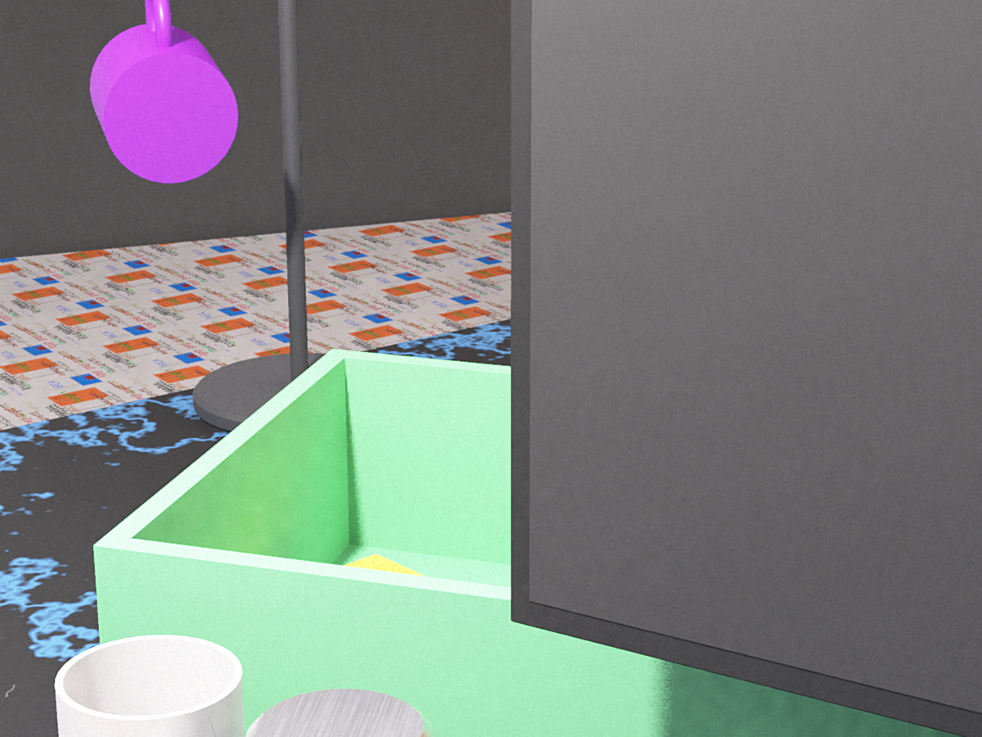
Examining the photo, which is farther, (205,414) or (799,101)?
(205,414)

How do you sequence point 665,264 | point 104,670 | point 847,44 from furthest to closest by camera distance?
point 104,670
point 665,264
point 847,44

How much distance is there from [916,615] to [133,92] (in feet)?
2.298

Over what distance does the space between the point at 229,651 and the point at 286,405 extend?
24.9 cm

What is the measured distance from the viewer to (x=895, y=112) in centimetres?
73.0

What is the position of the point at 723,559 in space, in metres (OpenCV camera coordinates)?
(0.088, 0.072, 0.814)

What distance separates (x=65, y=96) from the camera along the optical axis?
4036mm

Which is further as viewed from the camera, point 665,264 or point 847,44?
point 665,264

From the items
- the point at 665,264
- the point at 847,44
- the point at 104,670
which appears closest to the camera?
the point at 847,44

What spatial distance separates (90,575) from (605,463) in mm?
511

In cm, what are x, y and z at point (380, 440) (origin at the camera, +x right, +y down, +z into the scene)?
(-6.4, 4.2, 125.9)

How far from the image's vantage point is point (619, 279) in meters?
0.804

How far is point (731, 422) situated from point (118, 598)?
34.0 centimetres

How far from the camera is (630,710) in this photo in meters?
0.935

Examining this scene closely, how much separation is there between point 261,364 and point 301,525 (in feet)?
1.232

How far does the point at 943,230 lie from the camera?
733 millimetres

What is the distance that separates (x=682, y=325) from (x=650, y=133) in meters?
0.072

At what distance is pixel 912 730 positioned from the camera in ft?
2.946

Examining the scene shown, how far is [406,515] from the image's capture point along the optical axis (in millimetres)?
1269

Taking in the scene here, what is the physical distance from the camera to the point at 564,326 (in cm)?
82.2

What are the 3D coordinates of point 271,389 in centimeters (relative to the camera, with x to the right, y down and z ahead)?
(-15.4, 1.5, 151.7)

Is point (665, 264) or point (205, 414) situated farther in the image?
point (205, 414)

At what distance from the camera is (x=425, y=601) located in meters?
0.949
